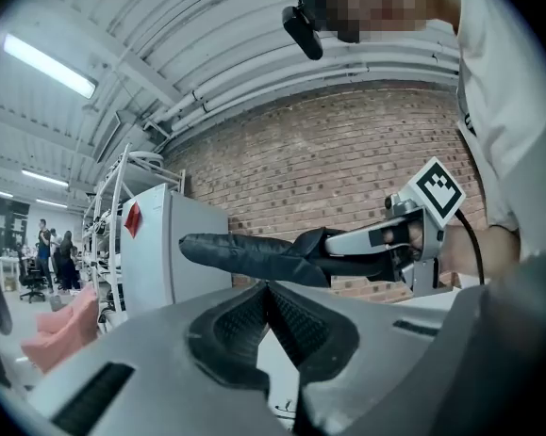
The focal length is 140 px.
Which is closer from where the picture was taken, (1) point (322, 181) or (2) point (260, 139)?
(1) point (322, 181)

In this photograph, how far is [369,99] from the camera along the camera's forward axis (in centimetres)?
103.0

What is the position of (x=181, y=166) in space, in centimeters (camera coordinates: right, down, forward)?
(-116.6, -66.1, 154.7)

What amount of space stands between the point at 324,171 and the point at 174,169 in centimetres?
180.9

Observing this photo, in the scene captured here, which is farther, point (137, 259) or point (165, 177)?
point (165, 177)

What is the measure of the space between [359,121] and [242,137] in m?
1.147

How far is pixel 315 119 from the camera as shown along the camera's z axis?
1.145m

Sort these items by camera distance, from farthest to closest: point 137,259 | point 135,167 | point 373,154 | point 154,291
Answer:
point 373,154, point 135,167, point 137,259, point 154,291

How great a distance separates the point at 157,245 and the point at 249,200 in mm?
760

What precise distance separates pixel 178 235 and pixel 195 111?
4.587 feet

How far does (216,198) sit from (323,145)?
107.0cm

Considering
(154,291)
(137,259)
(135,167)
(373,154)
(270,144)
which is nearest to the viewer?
(154,291)

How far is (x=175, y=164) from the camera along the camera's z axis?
5.245ft

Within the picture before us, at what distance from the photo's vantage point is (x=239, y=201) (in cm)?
119.5

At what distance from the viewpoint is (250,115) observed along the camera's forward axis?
1.382 meters

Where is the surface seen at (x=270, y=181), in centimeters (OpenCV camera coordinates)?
(-2.2, -30.5, 115.1)

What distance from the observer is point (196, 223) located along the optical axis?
70.2 centimetres

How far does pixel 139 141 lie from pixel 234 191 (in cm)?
144.5

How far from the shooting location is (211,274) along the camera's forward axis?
766 mm

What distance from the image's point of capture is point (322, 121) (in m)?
1.121

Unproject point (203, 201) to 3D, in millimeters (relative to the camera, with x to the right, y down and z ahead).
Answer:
(-697, -168, 1320)

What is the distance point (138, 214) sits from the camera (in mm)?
604

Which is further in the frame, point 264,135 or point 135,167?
point 264,135
